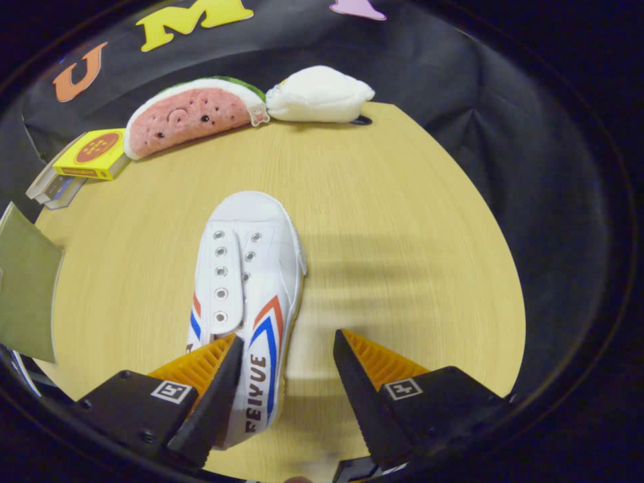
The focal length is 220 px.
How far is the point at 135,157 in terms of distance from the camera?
27.8 centimetres

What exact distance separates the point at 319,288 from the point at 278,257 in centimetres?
5.4

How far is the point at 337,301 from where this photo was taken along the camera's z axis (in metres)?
0.174

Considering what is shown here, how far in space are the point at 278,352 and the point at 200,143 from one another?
428 millimetres

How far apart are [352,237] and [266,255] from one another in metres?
0.097

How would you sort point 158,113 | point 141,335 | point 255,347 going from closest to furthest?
1. point 255,347
2. point 141,335
3. point 158,113

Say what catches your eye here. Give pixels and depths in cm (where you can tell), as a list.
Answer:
- greyish-green flat panel [21,286]
- wooden table [389,200]: 24.8 cm
- watermelon-slice plush [188,114]: 25.6 cm
- yellow box [94,154]
- white canvas shoe [249,281]: 13.7 cm
- white plush [319,94]: 27.1 cm

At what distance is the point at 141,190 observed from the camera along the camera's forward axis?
260 mm

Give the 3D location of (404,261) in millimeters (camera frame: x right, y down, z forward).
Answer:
(81, 22, 199)

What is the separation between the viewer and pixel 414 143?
354mm

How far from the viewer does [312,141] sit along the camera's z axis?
0.330 m

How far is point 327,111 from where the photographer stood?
304 millimetres

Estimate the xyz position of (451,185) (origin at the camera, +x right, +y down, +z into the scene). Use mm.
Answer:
(204, -98, 281)

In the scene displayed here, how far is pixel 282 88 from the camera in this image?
0.889 ft

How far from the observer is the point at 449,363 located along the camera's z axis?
5.41 inches

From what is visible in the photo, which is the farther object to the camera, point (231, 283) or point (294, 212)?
point (294, 212)

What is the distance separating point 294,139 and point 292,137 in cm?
1.0

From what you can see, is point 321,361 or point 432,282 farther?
point 432,282
